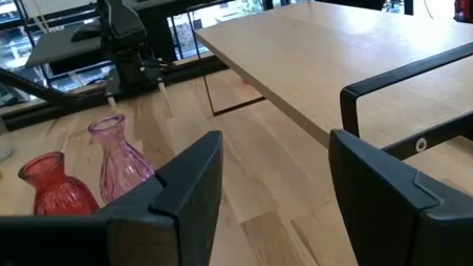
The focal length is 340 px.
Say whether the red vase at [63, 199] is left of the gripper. yes
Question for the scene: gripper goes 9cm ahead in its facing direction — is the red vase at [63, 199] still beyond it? yes
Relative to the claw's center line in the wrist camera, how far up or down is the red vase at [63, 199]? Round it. 14cm down
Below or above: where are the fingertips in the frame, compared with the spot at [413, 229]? above
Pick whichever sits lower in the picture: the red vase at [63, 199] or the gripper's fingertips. the red vase at [63, 199]
